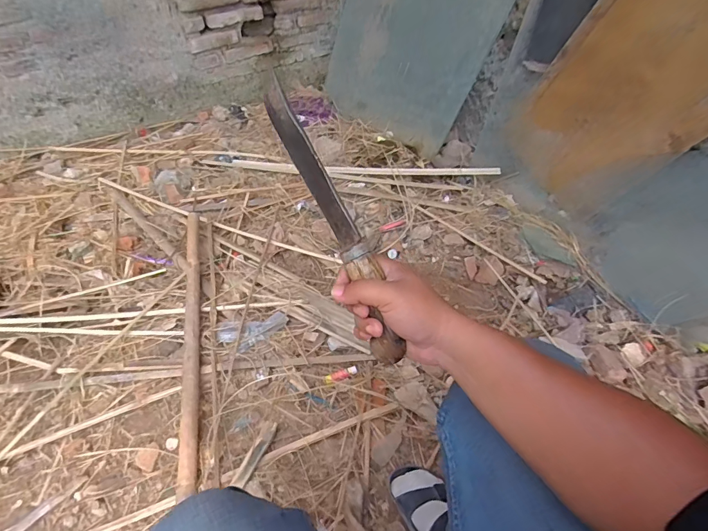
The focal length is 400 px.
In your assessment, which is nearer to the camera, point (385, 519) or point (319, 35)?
point (385, 519)

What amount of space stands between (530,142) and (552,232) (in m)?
0.268

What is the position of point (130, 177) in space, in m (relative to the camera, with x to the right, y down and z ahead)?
(-0.734, -0.290, 1.251)

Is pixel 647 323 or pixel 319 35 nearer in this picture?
pixel 647 323

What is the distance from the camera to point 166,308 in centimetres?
97.0

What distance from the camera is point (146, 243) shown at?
1.125 m

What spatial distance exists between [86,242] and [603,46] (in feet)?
4.679

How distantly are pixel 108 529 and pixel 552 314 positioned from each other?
105.6 centimetres

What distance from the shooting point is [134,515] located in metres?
0.702

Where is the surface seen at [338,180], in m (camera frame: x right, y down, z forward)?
(-0.056, -0.279, 1.303)

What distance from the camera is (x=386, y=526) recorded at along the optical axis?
72.1 centimetres

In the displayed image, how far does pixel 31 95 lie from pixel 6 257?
613 millimetres

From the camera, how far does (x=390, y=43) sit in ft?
4.596

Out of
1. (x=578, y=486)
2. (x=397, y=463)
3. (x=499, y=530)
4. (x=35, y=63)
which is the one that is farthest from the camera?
(x=35, y=63)

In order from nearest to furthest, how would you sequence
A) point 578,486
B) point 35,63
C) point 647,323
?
1. point 578,486
2. point 647,323
3. point 35,63

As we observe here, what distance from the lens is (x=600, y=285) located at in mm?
1067

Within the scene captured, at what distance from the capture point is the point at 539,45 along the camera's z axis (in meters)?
1.106

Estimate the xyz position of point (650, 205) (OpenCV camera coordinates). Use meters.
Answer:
(0.756, -0.155, 1.089)

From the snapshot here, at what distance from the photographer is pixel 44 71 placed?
1.224m

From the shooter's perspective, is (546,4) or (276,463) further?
(546,4)

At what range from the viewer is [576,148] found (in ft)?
3.689

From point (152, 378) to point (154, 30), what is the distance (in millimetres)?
1159

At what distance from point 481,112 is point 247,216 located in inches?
33.41
